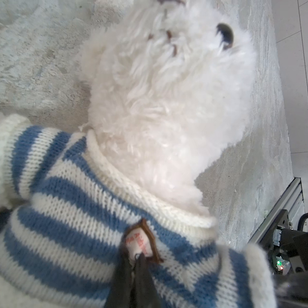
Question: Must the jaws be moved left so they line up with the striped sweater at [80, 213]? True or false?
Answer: true

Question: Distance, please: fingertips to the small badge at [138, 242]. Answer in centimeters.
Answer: 2 cm

